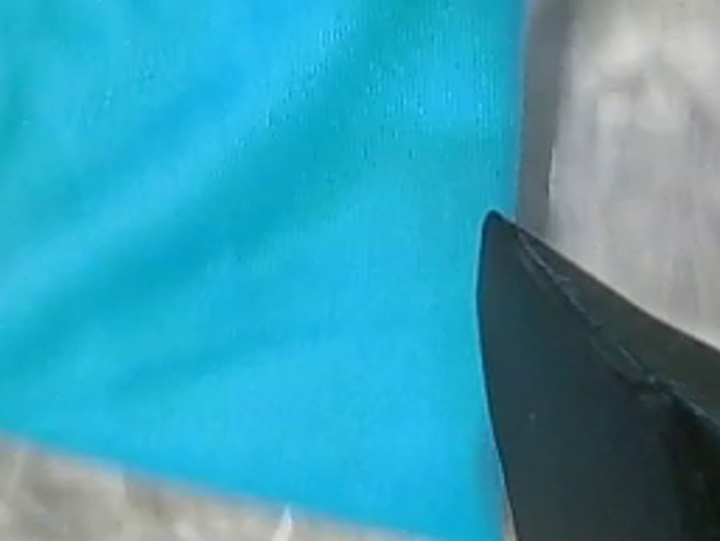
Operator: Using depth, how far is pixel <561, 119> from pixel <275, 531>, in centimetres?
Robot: Estimated: 13.3 centimetres.
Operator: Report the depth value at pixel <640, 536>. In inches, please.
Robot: 3.5 inches, roughly.
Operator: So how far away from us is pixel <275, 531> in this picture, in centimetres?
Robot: The camera is 29.1 centimetres from pixel <275, 531>.
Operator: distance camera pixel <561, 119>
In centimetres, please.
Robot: Looks like 22.1 centimetres.
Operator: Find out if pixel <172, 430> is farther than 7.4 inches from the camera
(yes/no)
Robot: Yes
